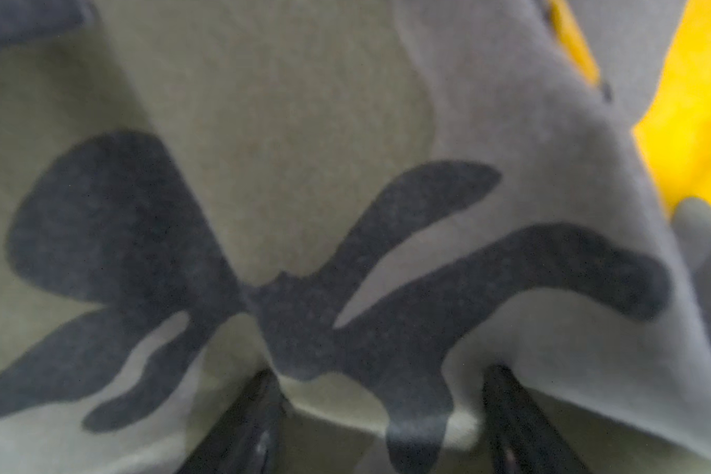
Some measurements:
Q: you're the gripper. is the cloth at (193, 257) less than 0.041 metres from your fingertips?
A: nope
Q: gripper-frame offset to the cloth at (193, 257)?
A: 0.041 metres to the left; 0.039 metres up; 0.006 metres forward
